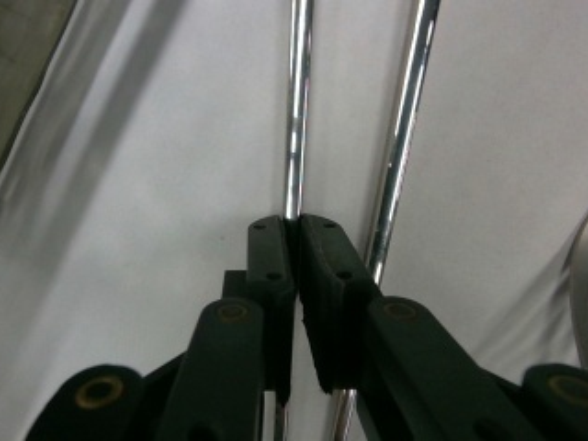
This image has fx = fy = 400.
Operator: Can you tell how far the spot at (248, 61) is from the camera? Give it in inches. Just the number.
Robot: 4.0
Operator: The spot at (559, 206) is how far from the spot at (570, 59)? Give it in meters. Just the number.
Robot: 0.038
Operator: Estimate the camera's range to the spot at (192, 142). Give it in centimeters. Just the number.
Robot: 10.3
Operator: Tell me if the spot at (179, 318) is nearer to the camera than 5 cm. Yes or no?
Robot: No
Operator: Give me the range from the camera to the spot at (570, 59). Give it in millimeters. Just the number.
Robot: 110
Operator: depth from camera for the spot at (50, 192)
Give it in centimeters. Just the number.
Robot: 10.1
